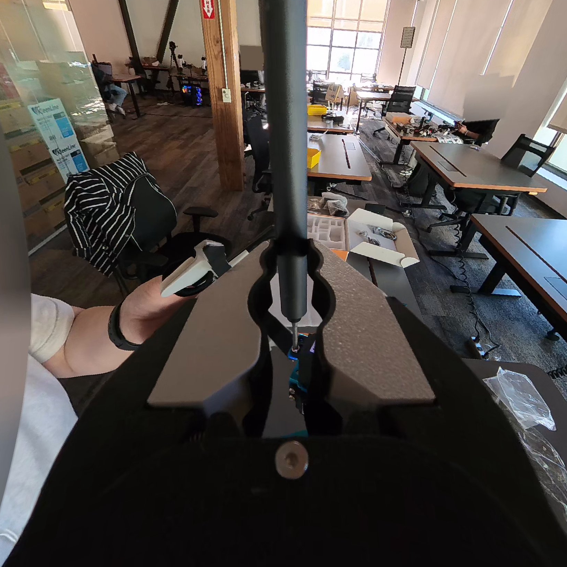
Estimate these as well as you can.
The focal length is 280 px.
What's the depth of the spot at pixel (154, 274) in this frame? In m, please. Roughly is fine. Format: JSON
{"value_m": 1.7}
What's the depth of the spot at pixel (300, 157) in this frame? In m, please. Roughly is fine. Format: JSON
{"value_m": 0.1}
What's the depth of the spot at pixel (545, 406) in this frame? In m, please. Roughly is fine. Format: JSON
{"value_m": 0.5}
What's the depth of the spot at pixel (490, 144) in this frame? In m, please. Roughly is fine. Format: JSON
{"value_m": 4.4}
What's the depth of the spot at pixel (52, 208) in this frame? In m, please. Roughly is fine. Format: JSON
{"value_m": 2.7}
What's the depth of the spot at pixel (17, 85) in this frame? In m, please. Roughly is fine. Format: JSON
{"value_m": 2.2}
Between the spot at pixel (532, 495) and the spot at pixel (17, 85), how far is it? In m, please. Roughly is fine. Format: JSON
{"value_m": 3.5}
